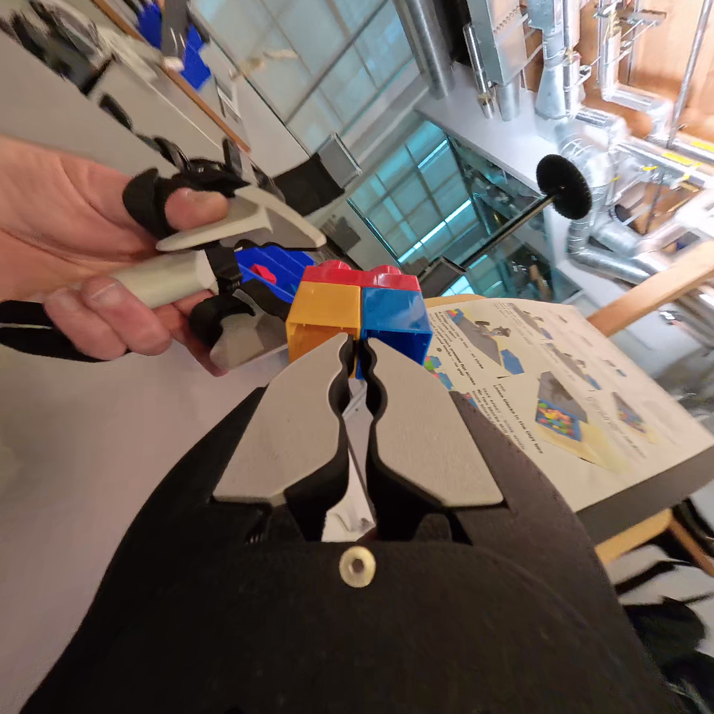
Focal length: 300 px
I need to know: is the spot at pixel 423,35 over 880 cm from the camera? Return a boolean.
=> False
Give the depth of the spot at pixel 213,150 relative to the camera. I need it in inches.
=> 48.8
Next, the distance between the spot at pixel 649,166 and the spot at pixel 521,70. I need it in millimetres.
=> 1746
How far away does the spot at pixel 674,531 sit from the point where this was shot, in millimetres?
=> 1059
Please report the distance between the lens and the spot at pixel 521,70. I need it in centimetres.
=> 323.5
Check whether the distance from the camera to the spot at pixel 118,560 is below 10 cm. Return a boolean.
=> True
